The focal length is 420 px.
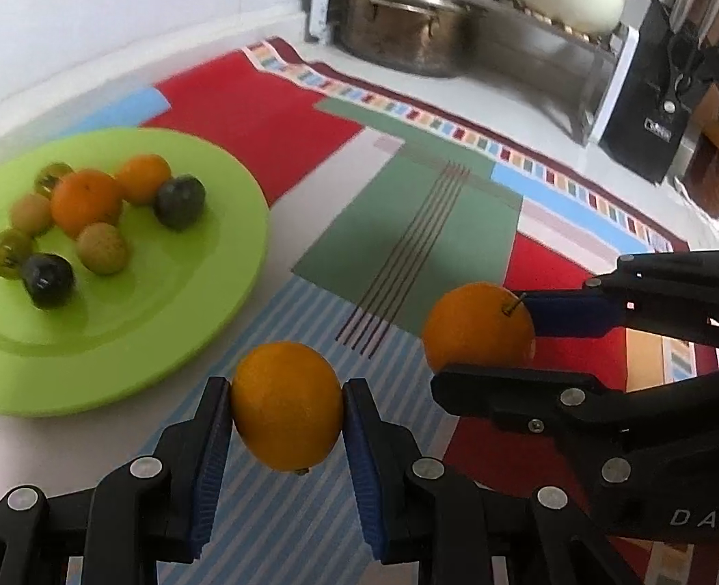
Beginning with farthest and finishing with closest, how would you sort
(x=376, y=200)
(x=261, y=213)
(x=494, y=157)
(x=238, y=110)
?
1. (x=494, y=157)
2. (x=238, y=110)
3. (x=376, y=200)
4. (x=261, y=213)

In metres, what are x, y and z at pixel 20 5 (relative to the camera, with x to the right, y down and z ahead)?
(-0.220, -0.201, 0.164)

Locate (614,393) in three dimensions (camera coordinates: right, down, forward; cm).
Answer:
(7.0, 2.7, 9.6)

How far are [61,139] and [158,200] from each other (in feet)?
0.408

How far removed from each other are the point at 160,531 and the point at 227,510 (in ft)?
0.278

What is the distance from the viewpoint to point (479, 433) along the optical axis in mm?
180

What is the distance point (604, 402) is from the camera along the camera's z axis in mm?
94

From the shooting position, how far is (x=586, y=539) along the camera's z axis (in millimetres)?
59

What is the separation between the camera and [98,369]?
144mm

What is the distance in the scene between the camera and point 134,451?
14.1 cm

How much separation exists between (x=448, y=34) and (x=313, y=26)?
180 millimetres

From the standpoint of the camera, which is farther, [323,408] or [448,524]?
[323,408]

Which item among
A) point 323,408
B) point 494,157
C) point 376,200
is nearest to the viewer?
point 323,408

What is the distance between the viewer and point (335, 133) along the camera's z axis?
12.99 inches

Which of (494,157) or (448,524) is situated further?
(494,157)

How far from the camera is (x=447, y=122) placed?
0.392 meters

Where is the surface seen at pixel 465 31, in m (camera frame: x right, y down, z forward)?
(0.149, -0.325, 0.449)

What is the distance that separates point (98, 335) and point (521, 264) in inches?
9.91

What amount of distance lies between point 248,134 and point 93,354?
0.219 meters

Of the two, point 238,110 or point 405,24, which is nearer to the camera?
point 238,110

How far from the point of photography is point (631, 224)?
1.156ft

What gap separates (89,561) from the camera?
0.046 metres

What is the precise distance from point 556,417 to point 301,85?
39.1 cm
